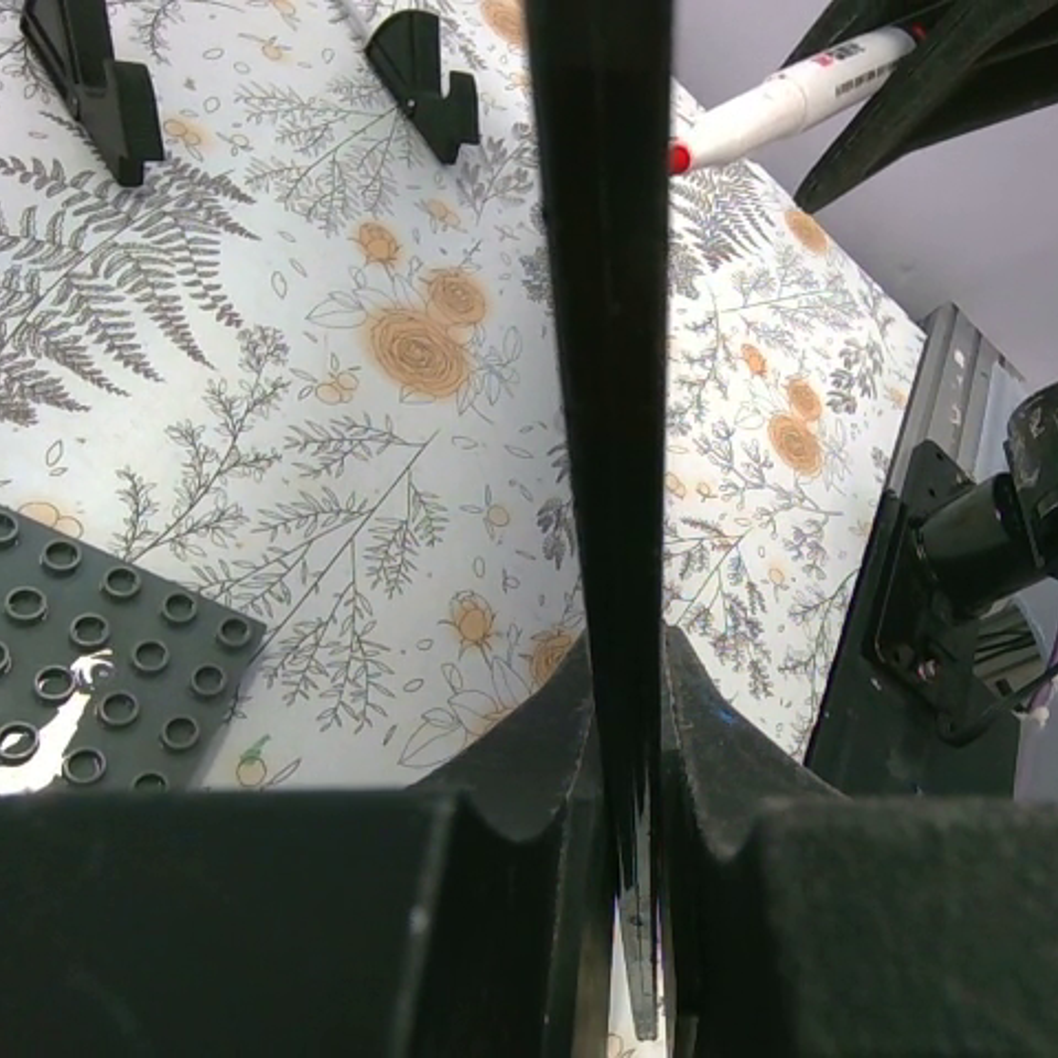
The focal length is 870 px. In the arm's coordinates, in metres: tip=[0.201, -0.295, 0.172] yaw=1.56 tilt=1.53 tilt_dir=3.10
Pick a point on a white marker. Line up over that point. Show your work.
White marker: at (845, 76)
Where the gripper would land: (344, 854)
Error right in the image ≈ -0.007 m, ignoring height (the point only appears right of the landing spot because of the viewpoint)
Error up in the image ≈ 0.071 m
Image right, in the arm's axes = (cos(yaw), sin(yaw)) = (cos(1.56), sin(1.56)) = (0.011, 1.000)
Image up, in the arm's axes = (-sin(yaw), cos(yaw)) = (-1.000, 0.011)
Move = error right × image right + error up × image up = -0.007 × (0.011, 1.000) + 0.071 × (-1.000, 0.011) = (-0.071, -0.006) m
Goal = tip + move = (0.201, -0.295) + (-0.071, -0.006) = (0.130, -0.301) m
Length of the move = √((-0.071)² + (-0.006)²) = 0.071 m
Already lined up (within 0.02 m)? 0.071 ≥ 0.02, so no
